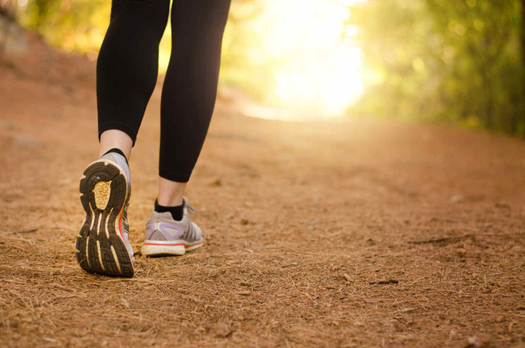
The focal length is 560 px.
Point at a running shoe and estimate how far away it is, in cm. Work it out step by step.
Position in the image: (105, 217)
Opposite edges: (105, 274), (106, 153)
Size in the image = sqrt((106 - 105)**2 + (274 - 153)**2) = 121 px
Real size ~ 21.3 cm
Depth = focal length * real size / size in the image = 560 * 21.3 / 121 = 98.6 cm
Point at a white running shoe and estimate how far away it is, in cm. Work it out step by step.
Position in the image: (171, 234)
Opposite edges: (144, 241), (199, 227)
Size in the image = sqrt((199 - 144)**2 + (241 - 227)**2) = 57 px
Real size ~ 11.6 cm
Depth = focal length * real size / size in the image = 560 * 11.6 / 57 = 114.0 cm
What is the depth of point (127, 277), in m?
1.02
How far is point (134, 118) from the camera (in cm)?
105.1
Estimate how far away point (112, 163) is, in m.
0.98
